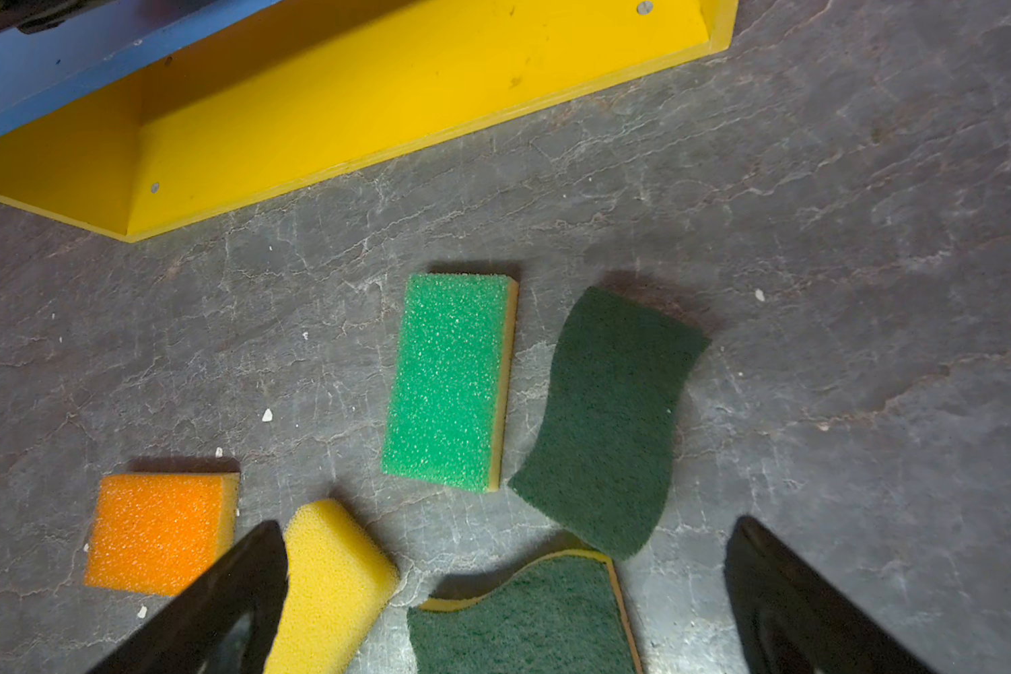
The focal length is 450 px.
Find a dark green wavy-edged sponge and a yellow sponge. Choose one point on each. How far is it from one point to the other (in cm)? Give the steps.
Dark green wavy-edged sponge: pixel (532, 645), depth ~ 21.6 cm
Yellow sponge: pixel (343, 578), depth ~ 25.2 cm
Gap across the image ~ 10.2 cm
Depth gap = 25.2 - 21.6 = 3.6 cm
Straight-line distance = sqrt(gap across the image**2 + depth gap**2) = sqrt(10.2**2 + 3.6**2) = 10.8 cm
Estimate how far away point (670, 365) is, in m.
0.22
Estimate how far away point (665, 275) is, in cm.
25.6
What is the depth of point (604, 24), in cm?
28.9
